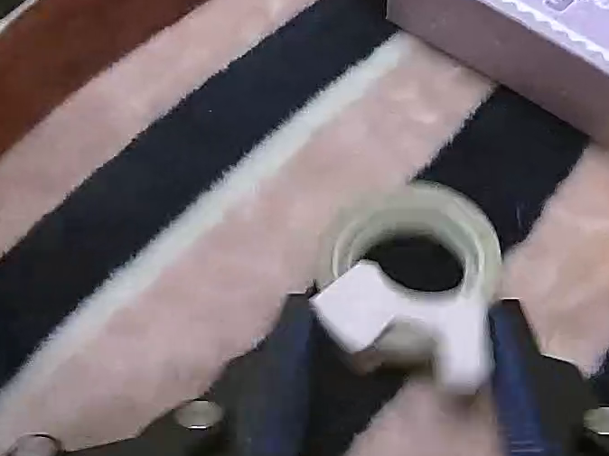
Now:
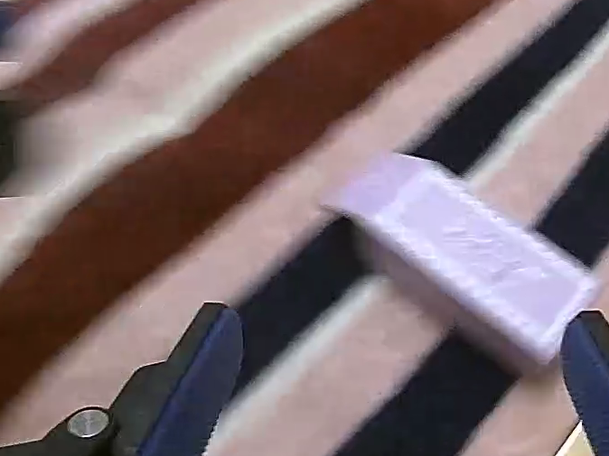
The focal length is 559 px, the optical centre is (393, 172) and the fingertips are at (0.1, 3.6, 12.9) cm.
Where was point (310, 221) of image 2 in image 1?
out of view
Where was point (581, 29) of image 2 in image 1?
out of view
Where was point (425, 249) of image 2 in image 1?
out of view
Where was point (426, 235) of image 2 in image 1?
out of view
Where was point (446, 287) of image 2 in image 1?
[499, 11]
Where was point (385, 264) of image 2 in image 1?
[412, 17]
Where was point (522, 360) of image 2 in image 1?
[602, 99]
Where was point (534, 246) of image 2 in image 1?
out of view
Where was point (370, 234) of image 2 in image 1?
out of view
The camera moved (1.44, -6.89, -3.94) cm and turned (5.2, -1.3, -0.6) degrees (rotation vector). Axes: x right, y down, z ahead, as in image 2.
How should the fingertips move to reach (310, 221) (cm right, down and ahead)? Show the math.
Match in image 1: out of view, so can't triangulate
Depth ≈ 23.7 cm
Right of the camera = (x - centre x) · depth / focal length = (310 - 393) · 23.7 / 559 = -3.5 cm
Down from the camera = (y - centre y) · depth / focal length = (221 - 172) · 23.7 / 559 = 2.1 cm
Offset = (right, down, depth) - fingertips = (-3.5, 2.1, 23.7) - (0.1, 3.6, 12.9) = (-3.6, -1.5, 10.8) cm
Between the fingers? no
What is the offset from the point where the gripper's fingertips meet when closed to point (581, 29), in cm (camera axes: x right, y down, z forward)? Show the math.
Match in image 1: out of view, so can't triangulate
Depth ≈ 32.4 cm
Right of the camera ≈ 11.6 cm
Down from the camera ≈ -8.9 cm
Offset = (right, down, depth) - fingertips = (11.6, -8.9, 32.4) - (0.1, 3.6, 12.9) = (11.5, -12.5, 19.5) cm
Between the fingers? no
